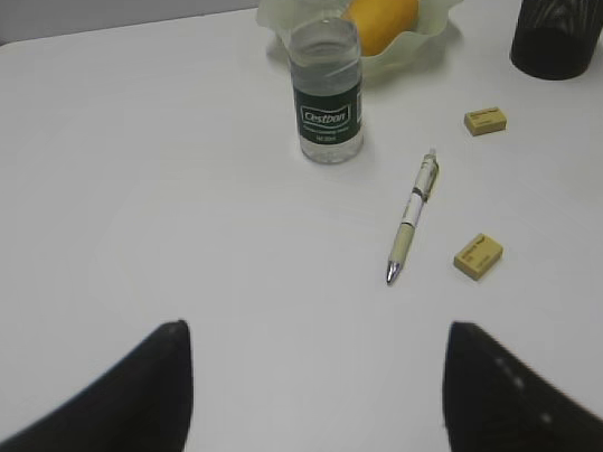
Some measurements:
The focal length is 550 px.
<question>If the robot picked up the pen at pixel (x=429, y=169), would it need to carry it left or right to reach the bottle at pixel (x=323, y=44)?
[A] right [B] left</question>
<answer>[B] left</answer>
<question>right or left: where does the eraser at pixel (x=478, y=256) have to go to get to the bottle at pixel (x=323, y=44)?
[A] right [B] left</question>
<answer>[B] left</answer>
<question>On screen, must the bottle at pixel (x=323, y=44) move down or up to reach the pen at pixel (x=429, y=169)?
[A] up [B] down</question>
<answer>[B] down</answer>
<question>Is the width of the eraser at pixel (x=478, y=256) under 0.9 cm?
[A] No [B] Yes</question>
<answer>[A] No</answer>
